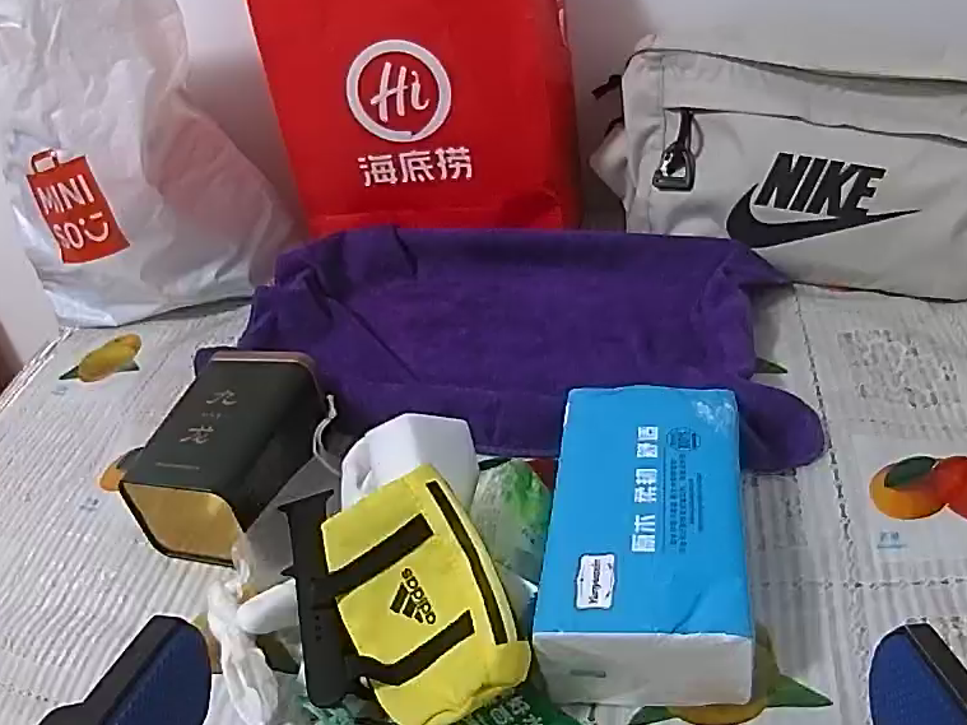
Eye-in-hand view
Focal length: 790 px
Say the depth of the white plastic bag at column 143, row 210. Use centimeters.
about 54.8 cm

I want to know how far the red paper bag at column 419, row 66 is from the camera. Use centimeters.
about 54.7 cm

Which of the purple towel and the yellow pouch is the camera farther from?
the purple towel

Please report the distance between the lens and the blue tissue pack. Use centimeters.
about 31.5 cm

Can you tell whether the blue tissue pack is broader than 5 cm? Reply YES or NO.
YES

